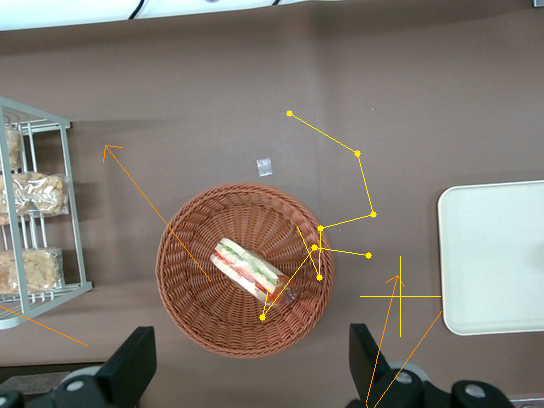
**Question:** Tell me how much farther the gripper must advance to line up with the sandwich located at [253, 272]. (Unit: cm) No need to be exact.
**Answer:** 32 centimeters

